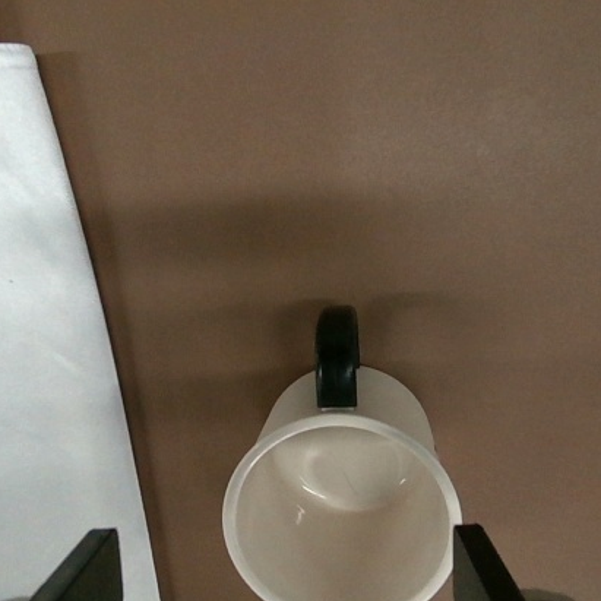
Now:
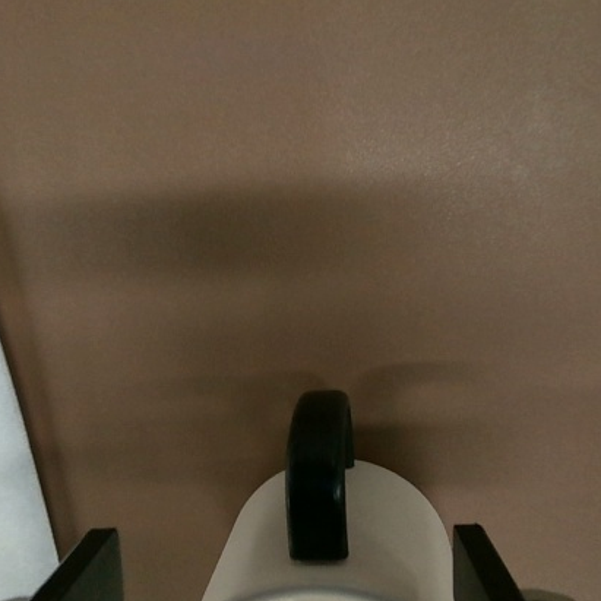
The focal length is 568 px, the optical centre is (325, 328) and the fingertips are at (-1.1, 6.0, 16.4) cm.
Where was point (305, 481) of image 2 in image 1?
[326, 361]
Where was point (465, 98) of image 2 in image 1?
[443, 95]
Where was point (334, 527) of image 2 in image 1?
[347, 385]
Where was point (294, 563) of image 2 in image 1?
[319, 410]
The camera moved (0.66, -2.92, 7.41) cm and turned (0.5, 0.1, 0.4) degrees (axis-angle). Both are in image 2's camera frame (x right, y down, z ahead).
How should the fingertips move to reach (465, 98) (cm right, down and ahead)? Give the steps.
Same point in image 1: (443, 95)
Lens distortion: small
Without the rotation = (443, 95) rotated by (-0.5, -0.1, -0.4) degrees = (440, 100)
Disparity in x = 440 − 465 = -25 px
Pixels from centre = 440 − 325 = 115 px
Depth = (focal length × move right − pixels from centre × move ahead) ÷ disparity = (568 × 0.66 − 115 × 7.41) ÷ (-25) = (374.88 − 852.15) ÷ (-25) = -477.27 ÷ (-25) = 19.1 cm
Right of the camera = (x − centre x) × depth ÷ focal length = (465 − 325) × 19.1 ÷ 568 = 4.7 cm
Down from the camera = (y − centre y) × depth ÷ focal length = (98 − 328) × 19.1 ÷ 568 = -7.7 cm
Offset = (right, down, depth) − fingertips = (4.7, -7.7, 19.1) − (-1.1, 6.0, 16.4) = (5.8, -13.7, 2.7) cm
Would the fingertips close on that exact spot? no
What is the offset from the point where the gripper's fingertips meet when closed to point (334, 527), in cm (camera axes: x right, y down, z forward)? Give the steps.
Same point in image 1: (347, 385)
Lens distortion: small
Without the rotation = (347, 385) rotated by (-0.5, -0.1, -0.4) degrees = (346, 390)
Disparity in y = 390 − 527 = -137 px
Pixels from centre = 390 − 328 = 62 px
Depth = (focal length × move down − pixels from centre × move ahead) ÷ disparity = (568 × (-2.92) − 62 × 7.41) ÷ (-137) = (-1658.56 − 459.42) ÷ (-137) = -2117.98 ÷ (-137) = 15.5 cm
Right of the camera = (x − centre x) × depth ÷ focal length = (334 − 325) × 15.5 ÷ 568 = 0.2 cm
Down from the camera = (y − centre y) × depth ÷ focal length = (527 − 328) × 15.5 ÷ 568 = 5.4 cm
Offset = (right, down, depth) − fingertips = (0.2, 5.4, 15.5) − (-1.1, 6.0, 16.4) = (1.3, -0.6, -0.9) cm
Would the fingertips close on that exact spot? yes
